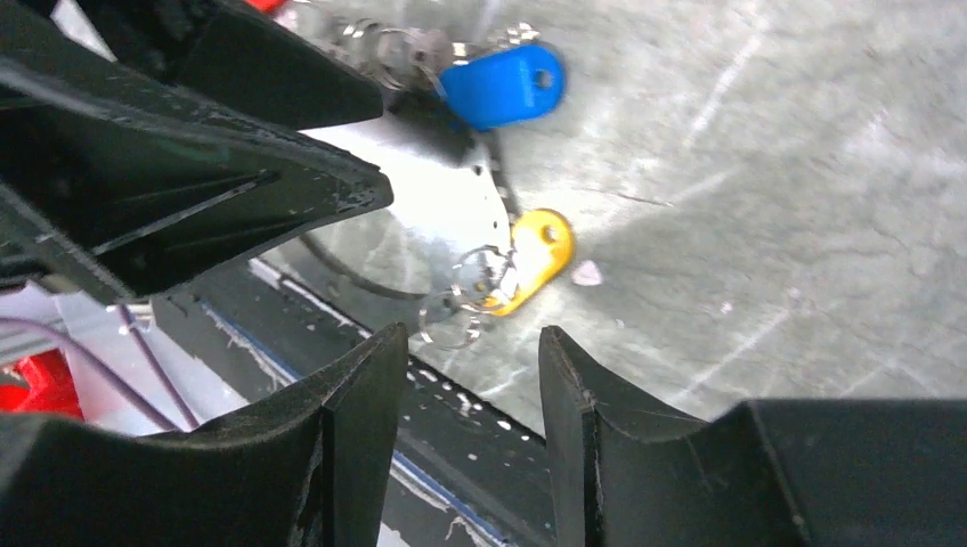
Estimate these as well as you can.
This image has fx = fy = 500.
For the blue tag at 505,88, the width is 0.02 metres.
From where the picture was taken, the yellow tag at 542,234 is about 0.17 metres away.
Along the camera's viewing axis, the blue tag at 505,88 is 0.16 metres out.
